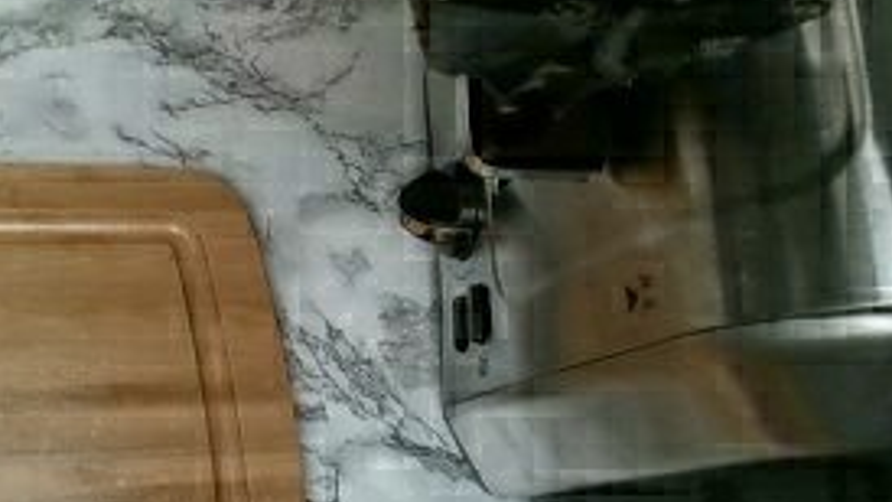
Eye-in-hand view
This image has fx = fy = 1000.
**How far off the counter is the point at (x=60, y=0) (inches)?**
0.0 in.

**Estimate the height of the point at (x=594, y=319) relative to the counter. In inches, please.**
4.9 in.

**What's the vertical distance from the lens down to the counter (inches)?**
12.4 in.

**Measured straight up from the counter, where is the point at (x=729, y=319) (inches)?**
6.4 in.

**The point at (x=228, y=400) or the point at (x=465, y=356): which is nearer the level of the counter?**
The point at (x=228, y=400).

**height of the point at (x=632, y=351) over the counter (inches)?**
5.4 in.

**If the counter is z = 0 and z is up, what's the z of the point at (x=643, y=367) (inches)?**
5.4 in.

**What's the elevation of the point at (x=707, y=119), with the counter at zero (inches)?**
6.4 in.

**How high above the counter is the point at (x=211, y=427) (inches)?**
0.6 in.

